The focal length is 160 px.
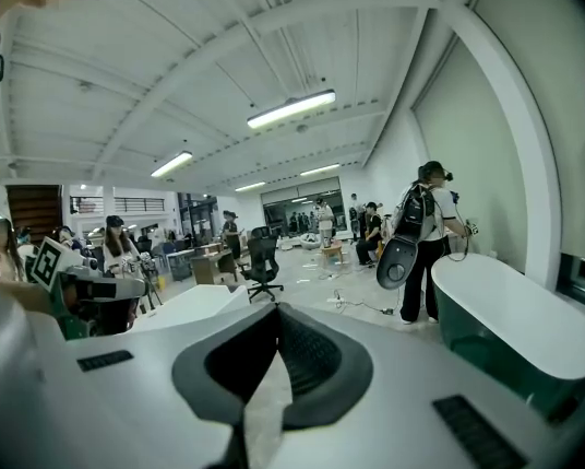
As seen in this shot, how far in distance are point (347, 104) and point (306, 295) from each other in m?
3.164

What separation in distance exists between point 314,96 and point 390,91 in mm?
1336

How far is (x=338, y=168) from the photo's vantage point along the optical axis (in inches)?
181.55

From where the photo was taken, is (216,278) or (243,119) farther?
(216,278)

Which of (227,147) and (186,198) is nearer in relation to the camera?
(227,147)

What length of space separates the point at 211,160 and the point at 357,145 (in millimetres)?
3798

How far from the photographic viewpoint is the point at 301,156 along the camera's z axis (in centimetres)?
437.7

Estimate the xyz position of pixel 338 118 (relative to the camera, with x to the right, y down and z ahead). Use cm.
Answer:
(81.7, -194.7, 235.9)

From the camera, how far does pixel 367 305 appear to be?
74.35 inches

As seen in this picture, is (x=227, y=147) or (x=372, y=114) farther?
(x=227, y=147)

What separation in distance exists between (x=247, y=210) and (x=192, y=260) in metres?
2.506

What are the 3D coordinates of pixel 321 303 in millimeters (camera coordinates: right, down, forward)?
(398, 939, 2156)

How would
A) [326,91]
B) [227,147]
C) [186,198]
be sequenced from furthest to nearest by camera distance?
1. [186,198]
2. [227,147]
3. [326,91]

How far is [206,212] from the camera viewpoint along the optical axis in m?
4.743

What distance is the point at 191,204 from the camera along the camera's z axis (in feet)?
15.474

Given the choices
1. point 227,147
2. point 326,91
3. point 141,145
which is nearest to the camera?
point 326,91

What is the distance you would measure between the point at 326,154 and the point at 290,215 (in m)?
2.097

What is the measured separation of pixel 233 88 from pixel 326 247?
3307 millimetres

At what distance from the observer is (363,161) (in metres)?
4.400

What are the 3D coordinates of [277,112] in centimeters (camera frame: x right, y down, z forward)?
(-16.6, -152.0, 171.8)

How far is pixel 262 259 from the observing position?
243.0 centimetres

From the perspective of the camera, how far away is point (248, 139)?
2.817m

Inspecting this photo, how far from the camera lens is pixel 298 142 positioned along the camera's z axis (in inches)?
136.22
